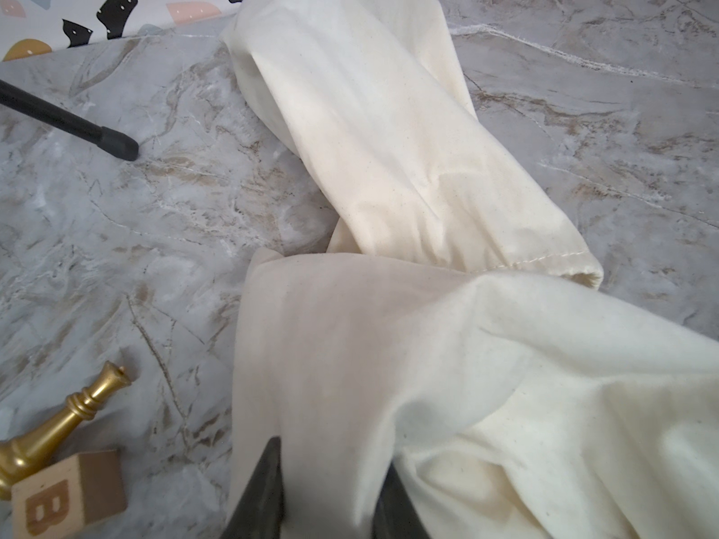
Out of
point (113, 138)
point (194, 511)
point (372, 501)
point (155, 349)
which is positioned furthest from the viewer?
point (113, 138)

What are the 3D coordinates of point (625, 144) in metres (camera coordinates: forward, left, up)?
(0.266, -0.206, 0.091)

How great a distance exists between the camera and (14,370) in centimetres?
16.0

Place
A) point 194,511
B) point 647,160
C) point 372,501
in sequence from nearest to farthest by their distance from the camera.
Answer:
point 372,501 < point 194,511 < point 647,160

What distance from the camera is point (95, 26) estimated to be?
0.293 metres

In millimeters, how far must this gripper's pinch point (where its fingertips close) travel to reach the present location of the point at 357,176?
120

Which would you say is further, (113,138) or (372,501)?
(113,138)

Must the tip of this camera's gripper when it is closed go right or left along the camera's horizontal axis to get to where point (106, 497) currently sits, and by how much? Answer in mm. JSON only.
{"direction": "left", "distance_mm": 113}

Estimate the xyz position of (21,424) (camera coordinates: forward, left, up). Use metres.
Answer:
(0.149, 0.193, -0.083)

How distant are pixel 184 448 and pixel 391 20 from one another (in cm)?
25.5

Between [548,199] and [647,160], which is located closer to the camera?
[548,199]

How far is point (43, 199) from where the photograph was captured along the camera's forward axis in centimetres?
21.0

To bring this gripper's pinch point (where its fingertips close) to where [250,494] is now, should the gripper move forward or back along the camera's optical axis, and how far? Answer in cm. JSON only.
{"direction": "back", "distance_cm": 2.8}

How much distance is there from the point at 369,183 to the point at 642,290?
189 mm

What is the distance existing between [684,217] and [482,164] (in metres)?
0.174

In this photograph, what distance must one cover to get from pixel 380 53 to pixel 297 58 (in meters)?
0.046

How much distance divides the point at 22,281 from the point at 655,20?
1.932 ft

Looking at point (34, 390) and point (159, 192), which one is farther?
point (159, 192)

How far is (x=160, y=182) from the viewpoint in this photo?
0.223 meters

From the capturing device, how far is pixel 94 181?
0.219 metres

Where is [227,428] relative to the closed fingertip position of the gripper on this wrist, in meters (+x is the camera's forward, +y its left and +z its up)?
(0.066, 0.063, -0.030)

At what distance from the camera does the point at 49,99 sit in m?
0.256

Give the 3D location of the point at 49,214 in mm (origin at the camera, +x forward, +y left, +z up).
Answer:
(205, 235, 40)

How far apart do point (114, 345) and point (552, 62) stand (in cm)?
41.6

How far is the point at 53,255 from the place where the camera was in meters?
0.192

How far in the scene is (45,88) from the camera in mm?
262

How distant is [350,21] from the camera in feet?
0.564
